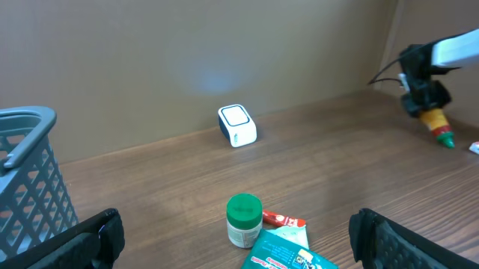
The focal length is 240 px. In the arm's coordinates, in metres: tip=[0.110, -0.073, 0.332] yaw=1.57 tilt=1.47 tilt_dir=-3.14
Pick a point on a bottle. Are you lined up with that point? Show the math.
Bottle: at (243, 206)
Spot straight below the gripper: below the picture
Gap right in the picture ≈ -0.001 m
Gap up in the picture ≈ 0.239 m
Picture right, in the arm's axes = (cos(yaw), sin(yaw)) = (cos(1.57), sin(1.57)) = (0.001, 1.000)
Picture up, in the arm's axes = (-sin(yaw), cos(yaw)) = (-1.000, 0.001)
Move = gap right × picture right + gap up × picture up = -0.001 × (0.001, 1.000) + 0.239 × (-1.000, 0.001) = (-0.239, -0.001) m
Target = tip + move = (0.110, -0.073) + (-0.239, -0.001) = (-0.129, -0.074) m
Length of the move = √((-0.239)² + (-0.001)²) = 0.239 m
Lined up (within 0.02 m)? 0.239 ≥ 0.02, so no
